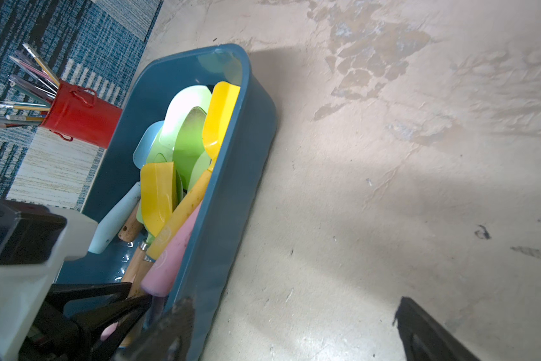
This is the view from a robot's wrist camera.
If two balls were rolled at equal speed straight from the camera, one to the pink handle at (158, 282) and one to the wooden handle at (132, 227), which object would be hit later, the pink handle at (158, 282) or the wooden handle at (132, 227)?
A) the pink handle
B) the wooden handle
B
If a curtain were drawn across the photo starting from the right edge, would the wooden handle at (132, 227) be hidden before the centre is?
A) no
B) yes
A
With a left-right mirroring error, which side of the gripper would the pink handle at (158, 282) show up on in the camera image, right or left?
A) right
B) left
A
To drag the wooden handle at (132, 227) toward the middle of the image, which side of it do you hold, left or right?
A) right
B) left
A
